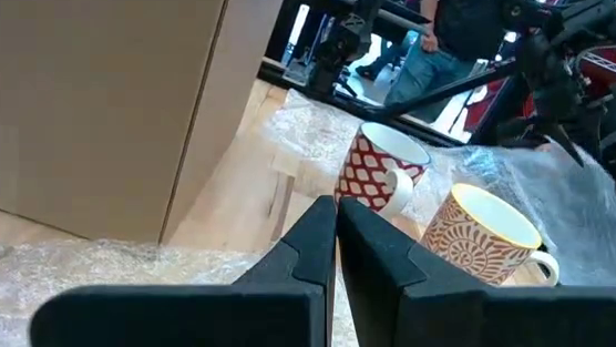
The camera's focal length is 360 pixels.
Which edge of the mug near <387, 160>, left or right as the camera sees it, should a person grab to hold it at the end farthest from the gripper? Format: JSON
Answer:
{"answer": "right"}
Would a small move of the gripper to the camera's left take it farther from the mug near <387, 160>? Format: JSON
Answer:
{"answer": "yes"}
